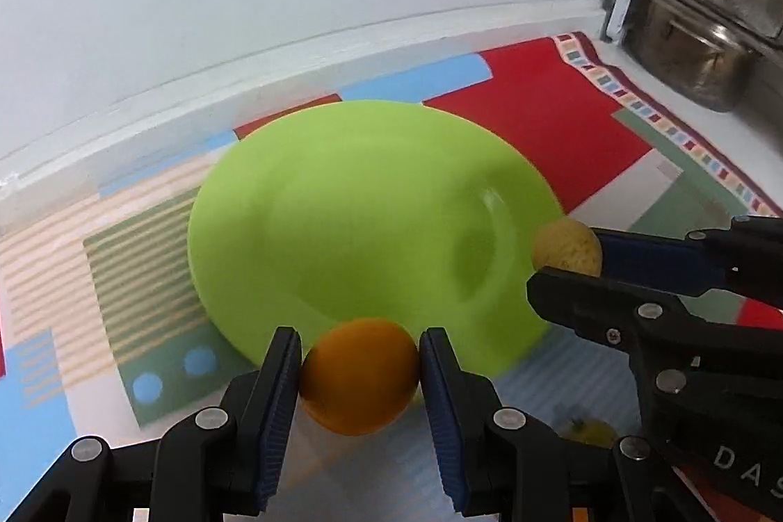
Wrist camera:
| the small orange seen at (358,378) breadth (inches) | 1.4 |
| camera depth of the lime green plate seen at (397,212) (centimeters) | 25.5 |
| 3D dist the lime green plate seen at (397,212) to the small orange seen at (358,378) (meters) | 0.161 |
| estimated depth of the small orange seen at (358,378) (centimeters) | 10.3 |
